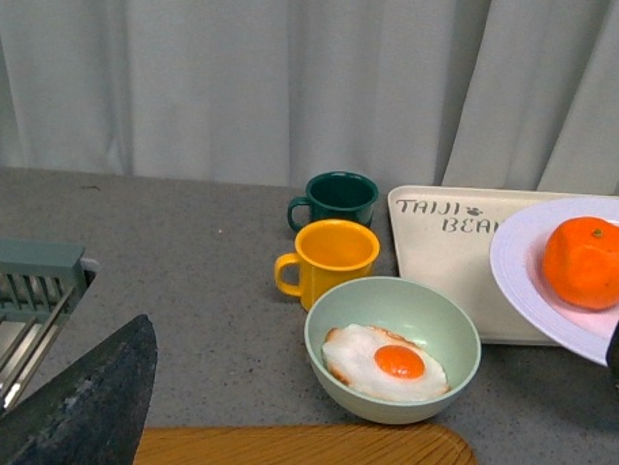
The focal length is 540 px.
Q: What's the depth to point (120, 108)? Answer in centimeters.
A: 69.2 centimeters
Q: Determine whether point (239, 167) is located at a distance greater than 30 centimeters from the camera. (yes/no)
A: Yes
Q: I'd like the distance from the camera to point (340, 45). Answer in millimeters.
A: 616 millimeters
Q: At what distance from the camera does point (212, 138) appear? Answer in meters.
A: 0.688 meters
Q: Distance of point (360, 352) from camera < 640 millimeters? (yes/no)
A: Yes
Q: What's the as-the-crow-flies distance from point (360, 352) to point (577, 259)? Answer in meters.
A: 0.188 meters
